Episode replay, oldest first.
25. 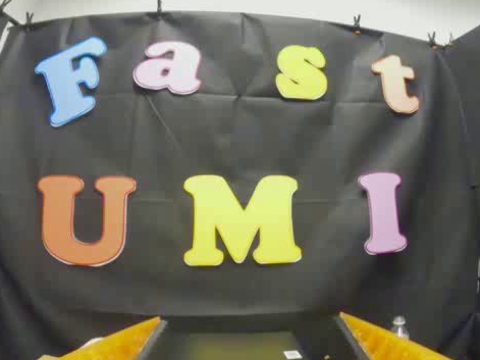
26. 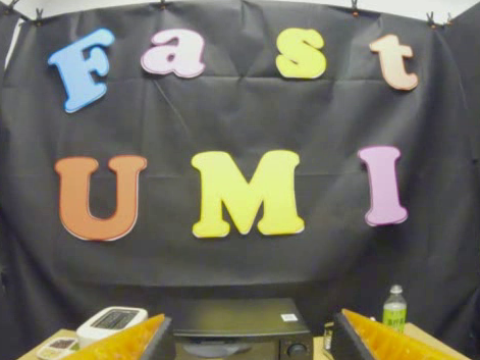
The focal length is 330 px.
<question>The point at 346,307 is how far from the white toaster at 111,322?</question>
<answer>They're about 715 millimeters apart.</answer>
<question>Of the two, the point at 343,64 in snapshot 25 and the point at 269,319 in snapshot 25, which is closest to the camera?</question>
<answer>The point at 269,319 in snapshot 25 is nearer the lens.</answer>
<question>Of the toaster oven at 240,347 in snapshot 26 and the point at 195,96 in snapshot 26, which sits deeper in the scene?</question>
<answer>My answer is the point at 195,96 in snapshot 26.</answer>
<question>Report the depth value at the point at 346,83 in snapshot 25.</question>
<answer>I'd say 1198 millimeters.</answer>
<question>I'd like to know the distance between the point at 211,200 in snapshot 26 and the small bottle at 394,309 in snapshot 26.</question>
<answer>Just about 650 millimeters.</answer>
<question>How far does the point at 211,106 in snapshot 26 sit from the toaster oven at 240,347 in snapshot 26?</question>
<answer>About 875 millimeters, straight-line.</answer>
